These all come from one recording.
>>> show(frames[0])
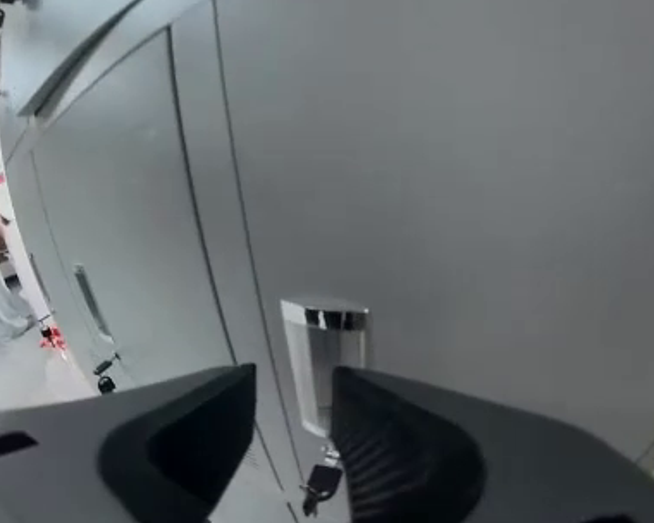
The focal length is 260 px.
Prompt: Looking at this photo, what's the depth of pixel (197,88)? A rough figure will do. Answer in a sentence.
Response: The camera is 4 inches from pixel (197,88).

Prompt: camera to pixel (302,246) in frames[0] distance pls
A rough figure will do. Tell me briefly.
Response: 4 inches.

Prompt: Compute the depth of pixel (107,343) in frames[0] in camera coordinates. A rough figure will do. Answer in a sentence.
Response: It's about 10 inches away.

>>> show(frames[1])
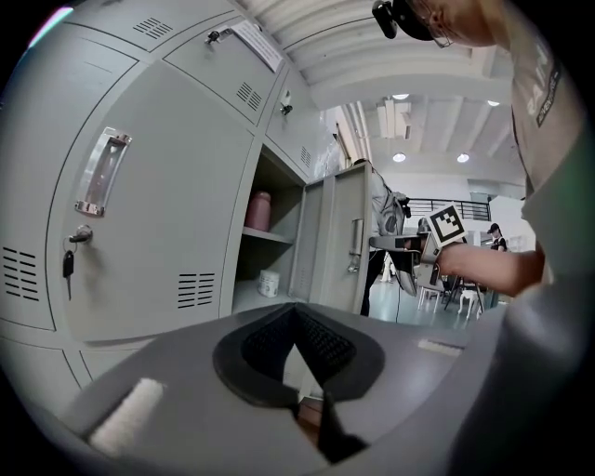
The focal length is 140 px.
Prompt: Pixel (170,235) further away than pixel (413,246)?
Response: No

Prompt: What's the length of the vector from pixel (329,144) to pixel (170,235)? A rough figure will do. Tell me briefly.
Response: roughly 39 inches

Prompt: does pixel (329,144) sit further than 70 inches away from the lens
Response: No

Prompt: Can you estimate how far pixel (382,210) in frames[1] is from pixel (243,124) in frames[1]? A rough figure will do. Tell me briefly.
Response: ~40 inches

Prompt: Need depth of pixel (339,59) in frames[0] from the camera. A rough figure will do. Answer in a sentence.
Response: It's roughly 3 inches from the lens.

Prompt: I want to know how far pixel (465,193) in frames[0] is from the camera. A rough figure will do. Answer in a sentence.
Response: I'd estimate 3 inches.

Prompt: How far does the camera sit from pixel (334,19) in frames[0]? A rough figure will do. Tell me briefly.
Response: Around 3 inches.

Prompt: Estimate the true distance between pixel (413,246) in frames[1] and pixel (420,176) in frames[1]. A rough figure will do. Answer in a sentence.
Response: The distance is about 288 inches.

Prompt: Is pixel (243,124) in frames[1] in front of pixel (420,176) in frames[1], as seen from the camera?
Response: Yes

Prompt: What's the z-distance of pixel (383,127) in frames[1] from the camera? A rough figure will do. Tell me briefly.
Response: Somewhere near 146 inches.

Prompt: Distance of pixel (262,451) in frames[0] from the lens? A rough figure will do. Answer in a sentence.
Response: That's 8 inches.

